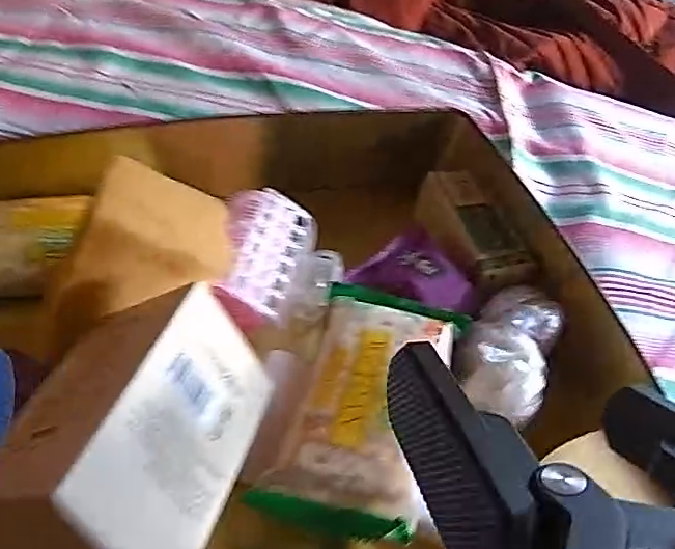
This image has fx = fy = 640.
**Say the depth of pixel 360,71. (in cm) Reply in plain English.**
From the lens, pixel 360,71 is about 45.6 cm away.

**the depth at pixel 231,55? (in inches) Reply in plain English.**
The depth of pixel 231,55 is 17.2 in.

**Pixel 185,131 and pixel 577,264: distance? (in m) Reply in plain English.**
Straight-line distance, pixel 185,131 to pixel 577,264: 0.198 m.

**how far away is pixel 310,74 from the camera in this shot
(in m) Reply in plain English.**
Relative to the camera, pixel 310,74 sits at a depth of 0.439 m.

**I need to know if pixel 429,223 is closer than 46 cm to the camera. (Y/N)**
Y

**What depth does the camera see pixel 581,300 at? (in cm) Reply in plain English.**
Looking through the camera, pixel 581,300 is about 28.3 cm away.

